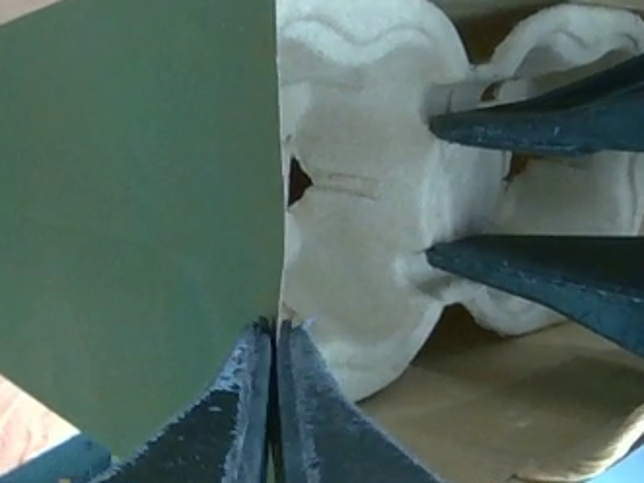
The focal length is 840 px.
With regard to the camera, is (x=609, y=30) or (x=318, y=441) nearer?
(x=318, y=441)

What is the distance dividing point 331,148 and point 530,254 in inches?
2.40

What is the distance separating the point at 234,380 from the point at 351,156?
0.438ft

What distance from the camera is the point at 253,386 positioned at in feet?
0.360

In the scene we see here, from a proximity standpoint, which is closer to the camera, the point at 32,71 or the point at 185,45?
the point at 185,45

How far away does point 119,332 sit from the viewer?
0.193m

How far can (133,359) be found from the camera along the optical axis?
18.8 cm

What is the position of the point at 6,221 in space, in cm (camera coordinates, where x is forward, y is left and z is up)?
(25.0, 9.5, 0.6)

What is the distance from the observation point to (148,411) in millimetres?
184

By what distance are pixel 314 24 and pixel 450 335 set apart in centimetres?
12.5

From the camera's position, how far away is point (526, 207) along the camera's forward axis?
26.7 cm

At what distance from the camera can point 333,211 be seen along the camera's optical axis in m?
0.243

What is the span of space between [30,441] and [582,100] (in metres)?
0.287

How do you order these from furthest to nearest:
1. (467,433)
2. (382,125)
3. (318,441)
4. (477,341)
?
(477,341)
(382,125)
(467,433)
(318,441)

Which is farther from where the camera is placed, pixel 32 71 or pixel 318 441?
pixel 32 71

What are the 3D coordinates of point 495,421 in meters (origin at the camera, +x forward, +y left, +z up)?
(0.215, -0.043, -0.045)

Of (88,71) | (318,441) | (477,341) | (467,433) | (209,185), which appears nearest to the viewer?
(318,441)

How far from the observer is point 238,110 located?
14.2 centimetres

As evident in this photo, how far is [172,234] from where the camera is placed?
0.548 ft

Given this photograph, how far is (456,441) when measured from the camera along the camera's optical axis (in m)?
0.207

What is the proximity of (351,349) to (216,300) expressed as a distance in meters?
0.077

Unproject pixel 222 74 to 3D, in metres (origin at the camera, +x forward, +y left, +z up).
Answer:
(0.144, 0.017, 0.029)
